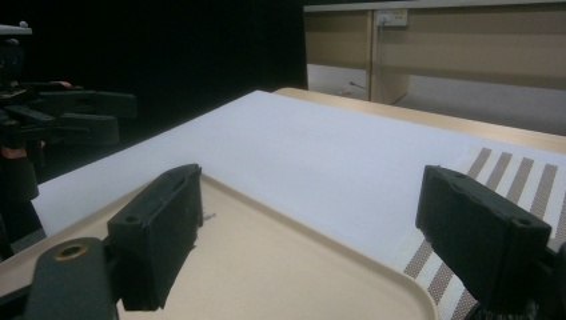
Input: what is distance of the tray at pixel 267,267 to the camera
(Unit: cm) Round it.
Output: The tray at pixel 267,267 is at a depth of 27 centimetres.
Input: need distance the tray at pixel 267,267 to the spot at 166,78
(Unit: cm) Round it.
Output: The estimated distance from the spot at 166,78 to the tray at pixel 267,267 is 103 centimetres.
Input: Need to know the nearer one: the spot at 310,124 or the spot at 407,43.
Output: In this photo, of the spot at 310,124 and the spot at 407,43, the one closer to the camera is the spot at 310,124.
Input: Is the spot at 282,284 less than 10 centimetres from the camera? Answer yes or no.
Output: no
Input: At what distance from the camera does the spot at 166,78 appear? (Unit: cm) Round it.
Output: From where the picture was taken, the spot at 166,78 is about 111 centimetres away.
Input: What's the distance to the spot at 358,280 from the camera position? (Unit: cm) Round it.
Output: Along the camera's viewing axis, the spot at 358,280 is 25 centimetres out.
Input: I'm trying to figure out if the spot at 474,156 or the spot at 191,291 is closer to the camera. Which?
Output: In the comparison between the spot at 474,156 and the spot at 191,291, the closer to the camera is the spot at 191,291.
